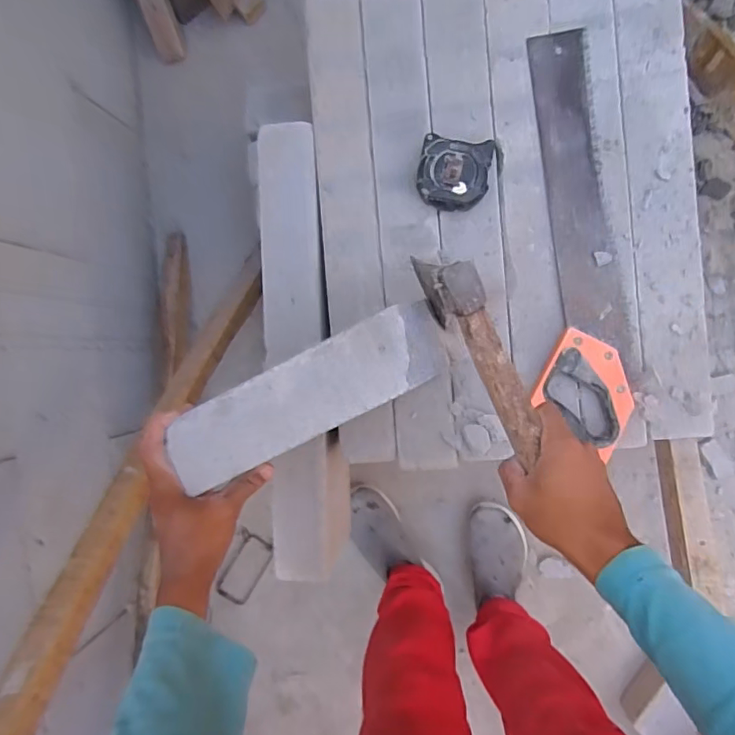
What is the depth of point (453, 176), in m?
0.599
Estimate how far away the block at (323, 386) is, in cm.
48.1
